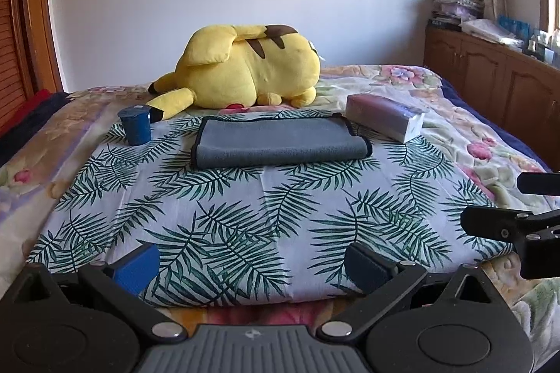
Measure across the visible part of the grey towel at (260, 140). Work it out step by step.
True size ≈ 29.4 cm
Opposite edges: (194, 143), (361, 136)
Size in pixels = √((361 - 194)² + (143 - 136)²) = 167 px
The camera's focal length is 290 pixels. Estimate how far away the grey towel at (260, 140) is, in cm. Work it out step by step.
Depth = focal length · true size / size in pixels = 290 · 29.4 / 167 = 51.1 cm
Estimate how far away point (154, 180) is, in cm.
43.0
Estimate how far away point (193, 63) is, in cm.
64.8
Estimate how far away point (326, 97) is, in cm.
80.0
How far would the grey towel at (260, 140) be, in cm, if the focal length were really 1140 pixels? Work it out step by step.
Depth = focal length · true size / size in pixels = 1140 · 29.4 / 167 = 200.7 cm
